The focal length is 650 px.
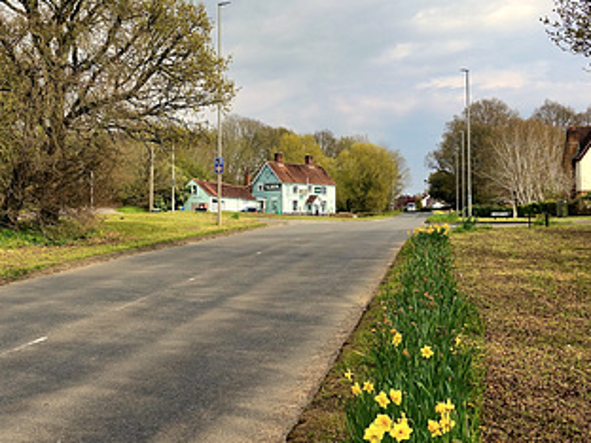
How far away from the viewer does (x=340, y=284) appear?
13.3 m

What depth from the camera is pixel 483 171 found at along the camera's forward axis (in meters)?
81.4

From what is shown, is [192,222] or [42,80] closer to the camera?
[42,80]

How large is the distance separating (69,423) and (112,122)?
1822 cm

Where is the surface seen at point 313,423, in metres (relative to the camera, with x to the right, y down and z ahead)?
(0.11, 1.59, 5.41)

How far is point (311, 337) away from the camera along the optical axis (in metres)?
8.71

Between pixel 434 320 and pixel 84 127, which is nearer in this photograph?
pixel 434 320

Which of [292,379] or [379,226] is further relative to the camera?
[379,226]

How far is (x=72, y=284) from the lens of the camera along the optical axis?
1267 cm

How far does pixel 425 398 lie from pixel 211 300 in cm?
719

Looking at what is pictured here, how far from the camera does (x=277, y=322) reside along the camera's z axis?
9.61 m

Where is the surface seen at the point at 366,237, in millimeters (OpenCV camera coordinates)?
(2693, 584, 27096)

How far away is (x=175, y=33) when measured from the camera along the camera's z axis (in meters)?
22.9

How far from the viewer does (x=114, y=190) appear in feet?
72.6

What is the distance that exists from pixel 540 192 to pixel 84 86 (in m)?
50.6

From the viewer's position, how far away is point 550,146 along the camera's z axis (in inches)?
2824

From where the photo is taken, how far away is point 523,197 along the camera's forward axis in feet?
208

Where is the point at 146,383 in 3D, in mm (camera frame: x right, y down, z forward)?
(-1493, 1607, 6462)

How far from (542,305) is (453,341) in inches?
169

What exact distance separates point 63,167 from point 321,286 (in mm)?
10989

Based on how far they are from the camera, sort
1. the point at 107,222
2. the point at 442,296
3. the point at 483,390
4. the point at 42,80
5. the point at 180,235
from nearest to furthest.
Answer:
1. the point at 483,390
2. the point at 442,296
3. the point at 42,80
4. the point at 180,235
5. the point at 107,222

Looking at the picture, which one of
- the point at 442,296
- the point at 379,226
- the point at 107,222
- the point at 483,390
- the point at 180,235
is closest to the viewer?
the point at 483,390

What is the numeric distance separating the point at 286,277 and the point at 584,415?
30.3 ft
